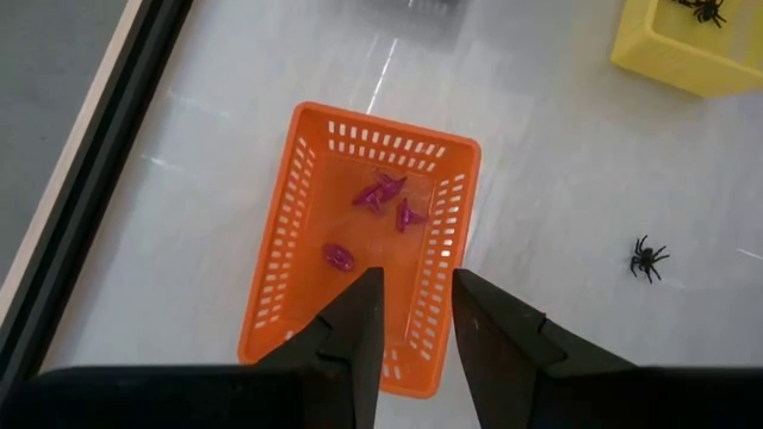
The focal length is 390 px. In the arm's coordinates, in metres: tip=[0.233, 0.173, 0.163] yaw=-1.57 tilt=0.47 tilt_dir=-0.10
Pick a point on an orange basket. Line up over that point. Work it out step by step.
Orange basket: pixel (370, 238)
Spot straight below the gripper: (388, 273)
Error right in the image ≈ -0.013 m
Error up in the image ≈ 0.025 m
Image right, in the arm's axes = (cos(yaw), sin(yaw)) = (cos(-1.57), sin(-1.57)) = (0.001, -1.000)
Image up, in the arm's axes = (-sin(yaw), cos(yaw)) = (1.000, 0.001)
Move = error right × image right + error up × image up = -0.013 × (0.001, -1.000) + 0.025 × (1.000, 0.001) = (0.025, 0.013) m
Goal = tip + move = (0.233, 0.173) + (0.025, 0.013) = (0.258, 0.186) m
Length of the move = √(0.025² + 0.013²) = 0.028 m
Lined up already (within 0.02 m)? 0.028 ≥ 0.02, so no
